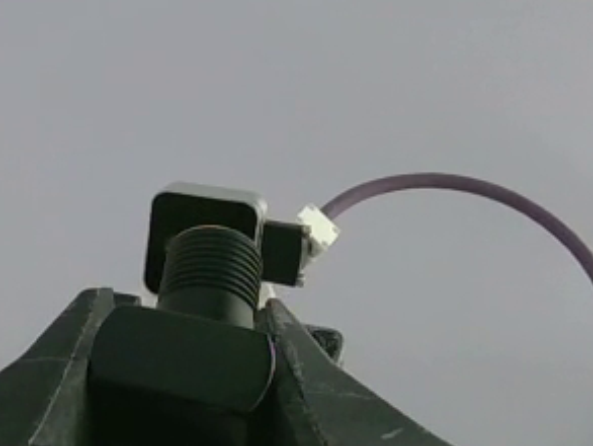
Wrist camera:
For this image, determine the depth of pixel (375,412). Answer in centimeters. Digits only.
9.3

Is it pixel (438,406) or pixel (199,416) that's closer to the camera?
pixel (199,416)

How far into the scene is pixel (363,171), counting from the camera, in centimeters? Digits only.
85.7

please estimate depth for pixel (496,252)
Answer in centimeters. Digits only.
86.6

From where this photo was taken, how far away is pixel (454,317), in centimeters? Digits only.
85.7

